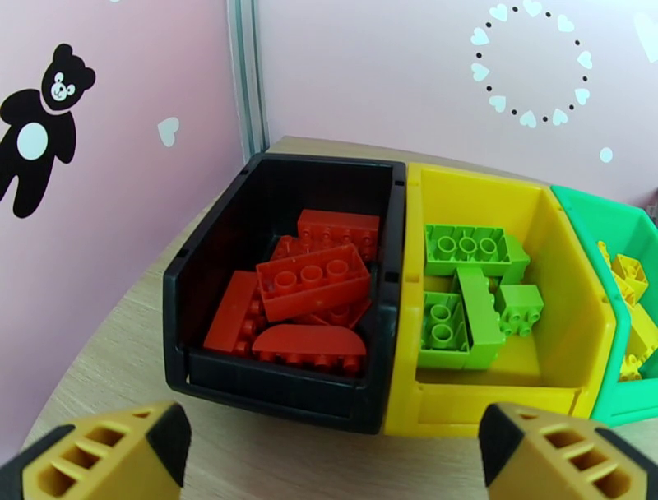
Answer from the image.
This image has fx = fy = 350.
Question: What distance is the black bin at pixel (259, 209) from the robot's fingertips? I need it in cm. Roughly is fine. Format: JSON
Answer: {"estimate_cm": 21}

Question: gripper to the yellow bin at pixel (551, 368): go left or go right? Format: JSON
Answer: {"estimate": "right"}

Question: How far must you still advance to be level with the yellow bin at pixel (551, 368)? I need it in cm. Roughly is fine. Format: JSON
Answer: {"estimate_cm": 7}

